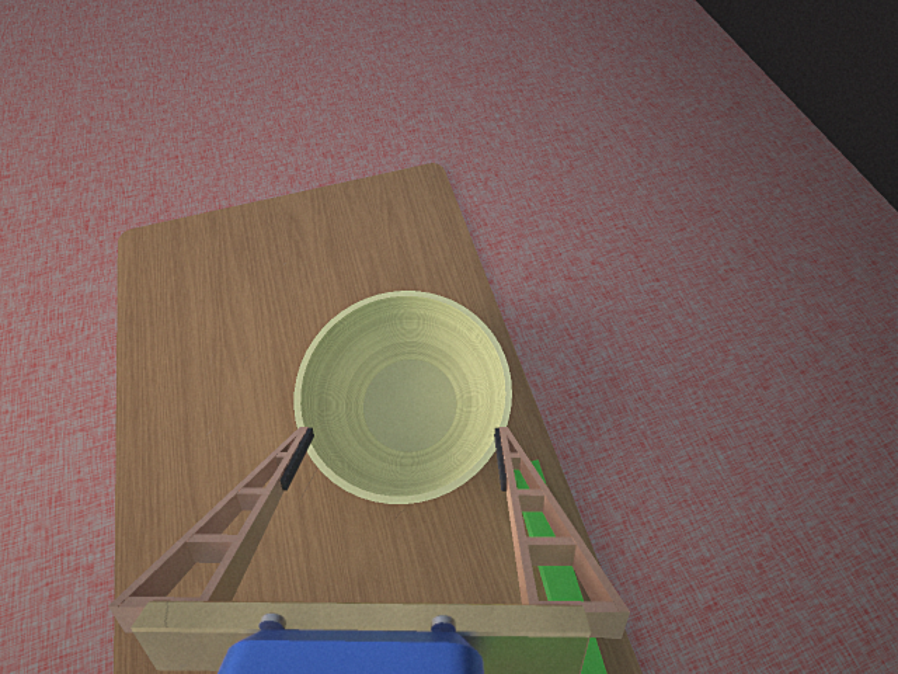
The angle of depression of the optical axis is 68 deg.
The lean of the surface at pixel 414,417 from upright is 90 deg.
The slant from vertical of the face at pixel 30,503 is 90 deg.
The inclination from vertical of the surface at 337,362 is 30 deg.
